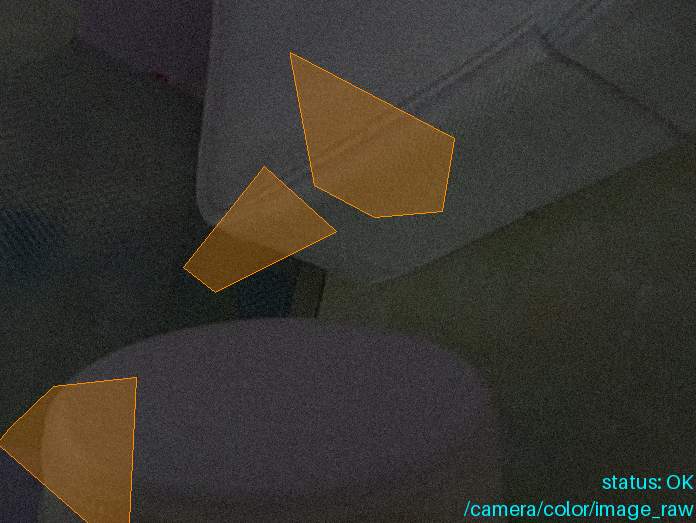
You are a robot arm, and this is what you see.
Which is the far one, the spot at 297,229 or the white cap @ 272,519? the spot at 297,229
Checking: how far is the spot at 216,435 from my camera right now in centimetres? 7.0 cm
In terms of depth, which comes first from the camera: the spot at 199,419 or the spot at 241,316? the spot at 199,419
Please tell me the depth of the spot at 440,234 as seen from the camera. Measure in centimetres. 40.7 cm
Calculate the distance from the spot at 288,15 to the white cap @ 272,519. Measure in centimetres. 38.3 cm
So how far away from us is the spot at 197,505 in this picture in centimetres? 6.2 cm
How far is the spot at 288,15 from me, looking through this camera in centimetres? 42.1 cm
